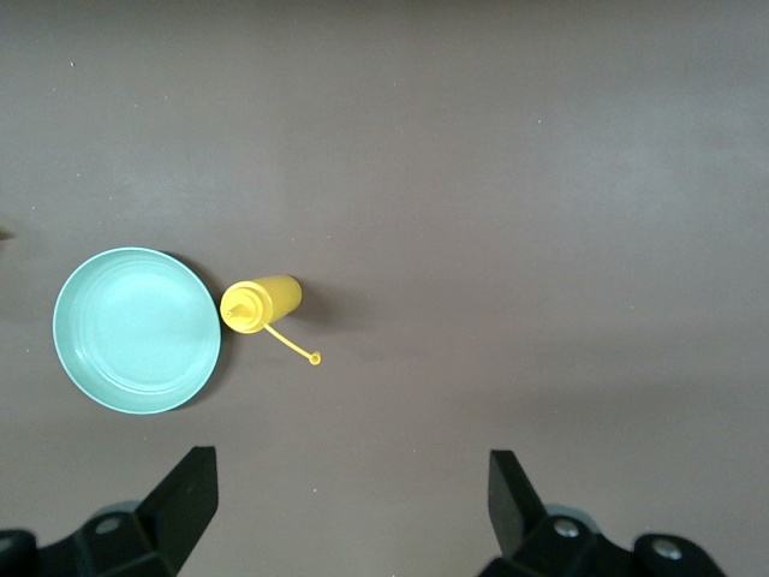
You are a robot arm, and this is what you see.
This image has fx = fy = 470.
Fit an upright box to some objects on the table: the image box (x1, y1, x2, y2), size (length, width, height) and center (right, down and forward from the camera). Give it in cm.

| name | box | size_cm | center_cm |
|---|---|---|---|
| yellow squeeze bottle | [220, 275, 322, 365] | [10.2, 4.6, 15.3] | [-10.6, 3.6, 48.4] |
| turquoise plate | [53, 248, 221, 415] | [19.5, 19.1, 2.1] | [-29.4, 5.2, 55.7] |

